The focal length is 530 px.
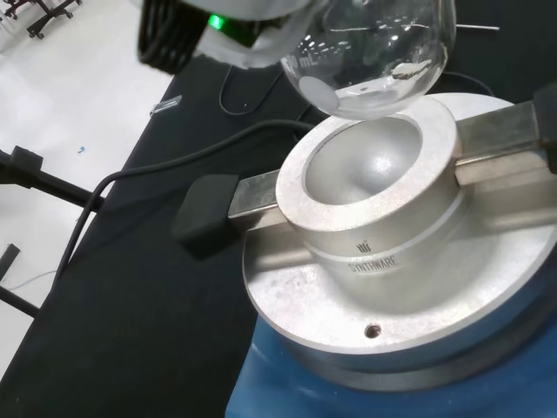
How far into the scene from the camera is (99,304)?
0.45 meters

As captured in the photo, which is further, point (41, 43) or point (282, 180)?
point (41, 43)

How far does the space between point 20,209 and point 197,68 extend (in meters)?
2.63

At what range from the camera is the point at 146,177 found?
567 mm

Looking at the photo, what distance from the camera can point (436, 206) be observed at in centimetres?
19.3

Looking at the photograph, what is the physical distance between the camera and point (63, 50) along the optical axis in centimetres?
435.9

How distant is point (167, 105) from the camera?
26.54 inches

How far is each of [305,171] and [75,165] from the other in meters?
2.76

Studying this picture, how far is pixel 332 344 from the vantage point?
0.636 ft

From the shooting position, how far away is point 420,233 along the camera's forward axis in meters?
0.20

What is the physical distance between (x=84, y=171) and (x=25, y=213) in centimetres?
50.9

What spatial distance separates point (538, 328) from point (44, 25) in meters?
5.27

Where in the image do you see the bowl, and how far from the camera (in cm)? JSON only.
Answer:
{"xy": [373, 170], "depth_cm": 22.4}

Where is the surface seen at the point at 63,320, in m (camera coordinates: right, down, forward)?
(-0.186, 0.095, 0.461)

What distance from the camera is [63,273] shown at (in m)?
0.52

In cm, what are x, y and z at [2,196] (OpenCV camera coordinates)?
(-168.7, -8.2, 325.0)

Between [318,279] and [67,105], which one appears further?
[67,105]

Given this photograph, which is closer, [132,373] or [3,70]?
[132,373]
